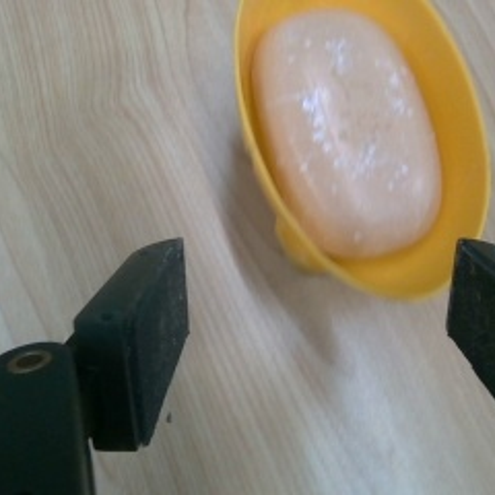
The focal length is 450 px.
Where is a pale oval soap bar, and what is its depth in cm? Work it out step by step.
Location: (347, 128)
Edges: (268, 159), (424, 106)
Apparent size = √((424 − 268)² + (159 − 106)²) = 165 px
Actual size ≈ 5.5 cm
Distance = focal length × actual size / apparent size = 450 × 5.5 / 165 = 15.0 cm
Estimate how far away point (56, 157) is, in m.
0.180
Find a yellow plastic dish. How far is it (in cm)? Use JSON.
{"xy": [407, 273], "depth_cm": 13.9}
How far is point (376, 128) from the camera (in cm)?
14.3
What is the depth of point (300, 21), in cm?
15.0
